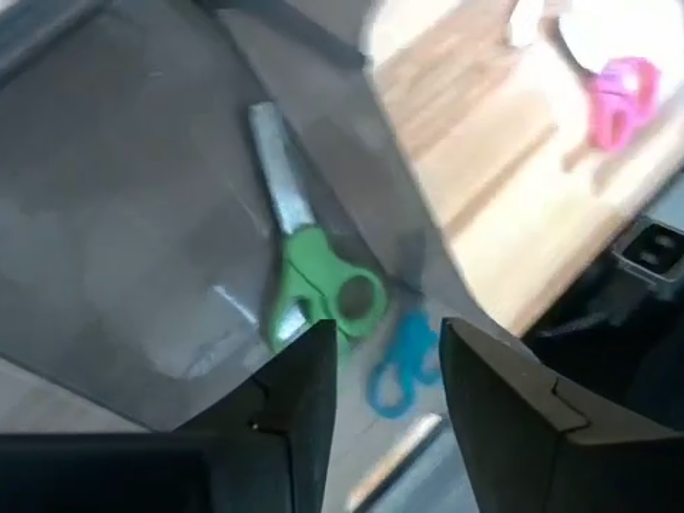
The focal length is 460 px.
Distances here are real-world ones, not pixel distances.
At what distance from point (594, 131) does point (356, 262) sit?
18.0 cm

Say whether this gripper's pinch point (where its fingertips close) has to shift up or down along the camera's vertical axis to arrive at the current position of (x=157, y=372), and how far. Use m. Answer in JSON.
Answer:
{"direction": "down", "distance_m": 0.025}

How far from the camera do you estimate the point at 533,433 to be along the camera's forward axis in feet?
0.21

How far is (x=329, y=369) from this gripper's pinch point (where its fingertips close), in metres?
0.03

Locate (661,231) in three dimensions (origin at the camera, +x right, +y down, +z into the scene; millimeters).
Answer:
(239, -19, 336)

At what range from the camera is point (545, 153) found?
0.857 ft

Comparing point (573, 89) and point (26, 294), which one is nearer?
point (26, 294)

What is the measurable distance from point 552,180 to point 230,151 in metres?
0.20

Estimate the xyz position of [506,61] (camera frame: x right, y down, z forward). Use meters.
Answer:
(0.078, -0.092, 0.215)

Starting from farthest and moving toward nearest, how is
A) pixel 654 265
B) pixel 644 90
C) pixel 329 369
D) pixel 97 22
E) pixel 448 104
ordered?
pixel 654 265 > pixel 644 90 > pixel 448 104 > pixel 97 22 > pixel 329 369

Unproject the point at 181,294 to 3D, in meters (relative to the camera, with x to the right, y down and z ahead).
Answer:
(-0.059, 0.014, 0.173)

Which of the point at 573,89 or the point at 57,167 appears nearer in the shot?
the point at 57,167

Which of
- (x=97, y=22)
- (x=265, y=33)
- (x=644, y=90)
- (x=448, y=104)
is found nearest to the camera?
(x=97, y=22)

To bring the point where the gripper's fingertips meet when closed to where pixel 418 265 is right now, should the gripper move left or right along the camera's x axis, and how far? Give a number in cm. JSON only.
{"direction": "right", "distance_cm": 2.7}

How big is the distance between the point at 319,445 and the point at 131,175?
0.11 m

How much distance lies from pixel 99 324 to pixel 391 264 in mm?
130

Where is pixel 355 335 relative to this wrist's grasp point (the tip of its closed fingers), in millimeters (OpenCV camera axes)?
(-6, 20, 124)

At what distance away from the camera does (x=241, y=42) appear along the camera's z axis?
5.83 inches

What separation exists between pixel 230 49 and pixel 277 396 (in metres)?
0.12

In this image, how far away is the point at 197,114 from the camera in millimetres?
150

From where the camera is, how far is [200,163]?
0.514 ft

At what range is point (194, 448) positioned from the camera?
0.113ft

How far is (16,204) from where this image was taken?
13.3 centimetres

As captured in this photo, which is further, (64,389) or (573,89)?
(573,89)

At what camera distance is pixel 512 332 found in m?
0.33

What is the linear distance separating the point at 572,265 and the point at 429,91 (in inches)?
8.15

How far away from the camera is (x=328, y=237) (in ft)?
0.66
